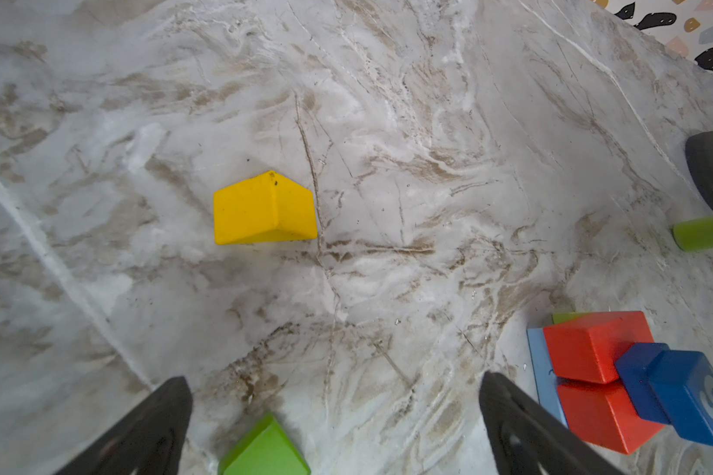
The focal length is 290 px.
Query: If the yellow wedge block at (265, 210) tows the blue block at (633, 363) behind it, which way is the pair heading in the image, right or left?
A) right
B) left
Result: B
Query: If the aim is to nudge the green cube at (265, 454) so it ends up further from the blue block at (633, 363), should the gripper contact the green cube at (265, 454) on its left or right side from the camera's perspective?
A) left
B) right
Result: B
Query: If y increases upward from the bottom of the image, is the y of the yellow wedge block at (265, 210) minus the y of the blue block at (633, 363) positive or negative?
A) positive
B) negative
Result: A
Query: If rows were numbered upward starting from the bottom edge, which of the yellow wedge block at (265, 210) or the blue block at (633, 363) would be in a higher-numbered row?
A) the yellow wedge block
B) the blue block
Result: A
